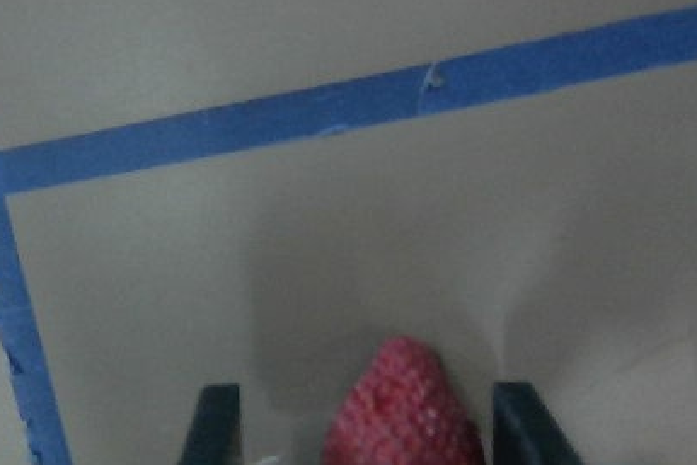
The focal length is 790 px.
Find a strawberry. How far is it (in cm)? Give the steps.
Position in the image: (403, 457)
Opposite edges: (328, 432), (480, 446)
Size in the image = sqrt((480 - 328)^2 + (446 - 432)^2) = 153 px
True size ≈ 2.8 cm
Depth = focal length * true size / size in the image = 790 * 2.8 / 153 = 14.5 cm
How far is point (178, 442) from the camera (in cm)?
17.5
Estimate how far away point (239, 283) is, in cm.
16.7
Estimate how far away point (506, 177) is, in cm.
15.4
